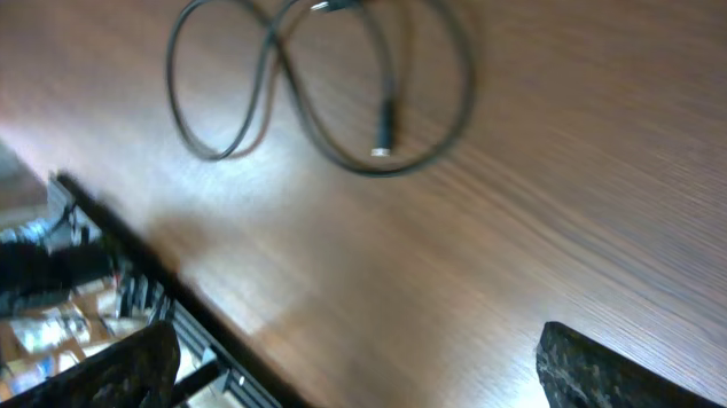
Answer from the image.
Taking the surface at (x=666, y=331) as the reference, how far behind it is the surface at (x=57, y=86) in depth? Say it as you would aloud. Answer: Thirty-four centimetres
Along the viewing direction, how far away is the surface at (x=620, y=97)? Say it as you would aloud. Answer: Twenty-three centimetres
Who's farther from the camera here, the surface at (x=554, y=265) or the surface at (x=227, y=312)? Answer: The surface at (x=227, y=312)
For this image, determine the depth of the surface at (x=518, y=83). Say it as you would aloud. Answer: Twenty-six centimetres
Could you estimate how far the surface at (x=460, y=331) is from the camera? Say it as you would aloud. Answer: Thirty-two centimetres
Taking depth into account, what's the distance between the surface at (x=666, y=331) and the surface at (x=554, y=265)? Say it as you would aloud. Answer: Eight centimetres
